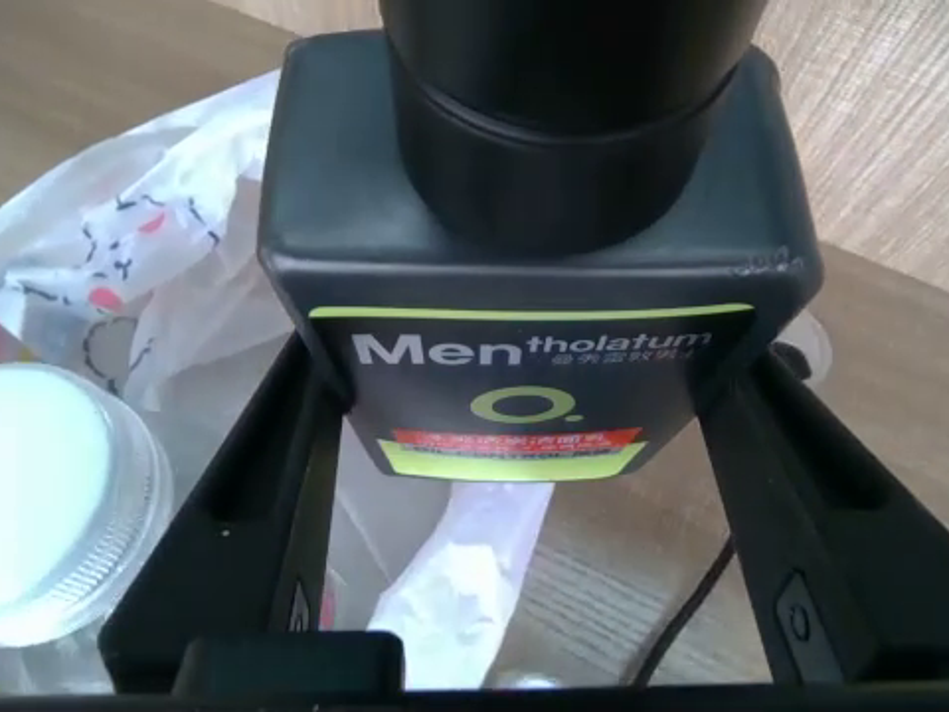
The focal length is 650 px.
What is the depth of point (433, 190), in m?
0.07
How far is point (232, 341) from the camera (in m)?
0.30
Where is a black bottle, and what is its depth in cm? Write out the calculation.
Location: (536, 240)
Opposite edges: (261, 240), (815, 240)
Apparent span = 815 - 261 = 554 px
Real span ~ 6.3 cm
Depth = focal length * real span / apparent span = 650 * 6.3 / 554 = 7.4 cm
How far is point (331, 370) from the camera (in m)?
0.10
